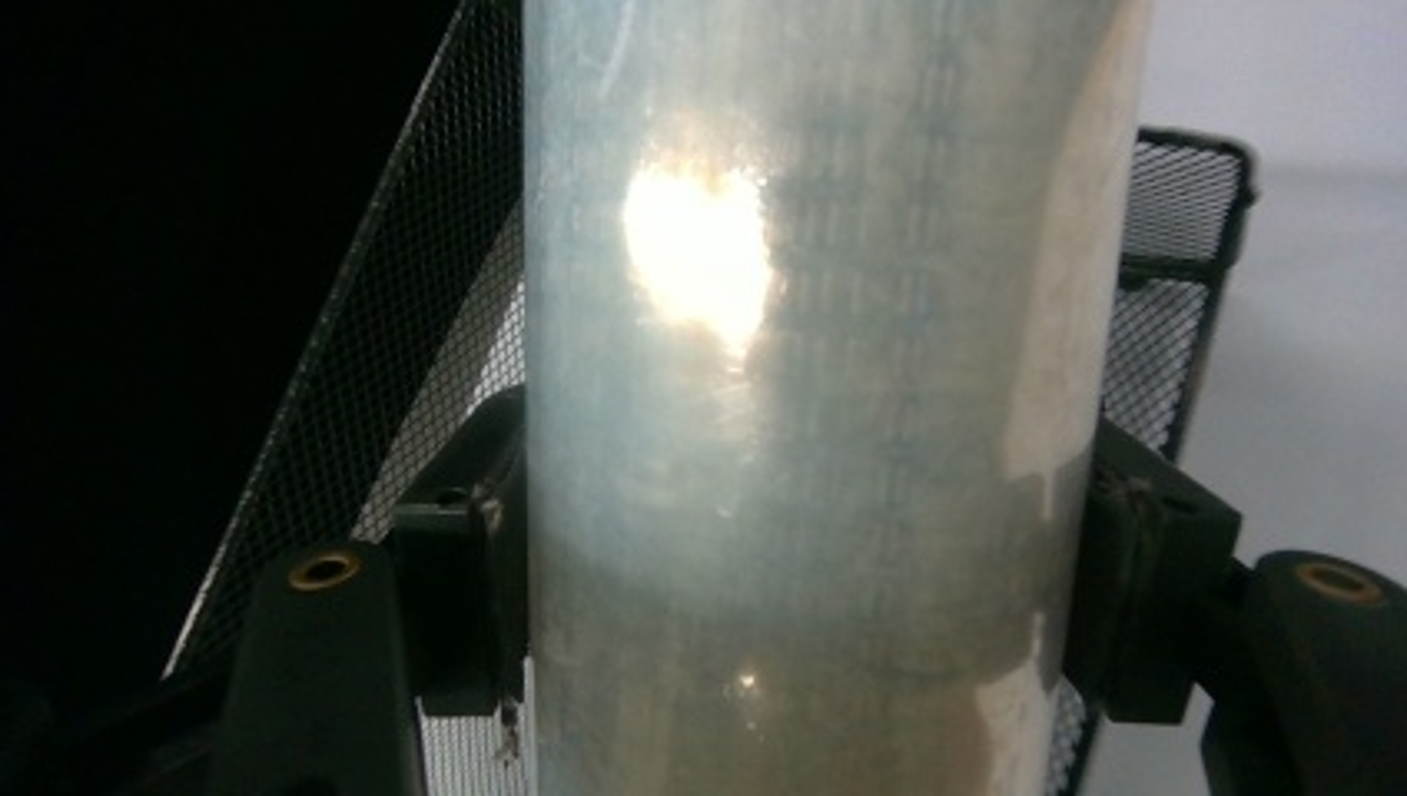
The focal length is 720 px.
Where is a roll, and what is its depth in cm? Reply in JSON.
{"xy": [831, 399], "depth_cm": 5.9}
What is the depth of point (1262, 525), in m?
0.193
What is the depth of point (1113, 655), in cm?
7.3
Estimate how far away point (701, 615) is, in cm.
6.5
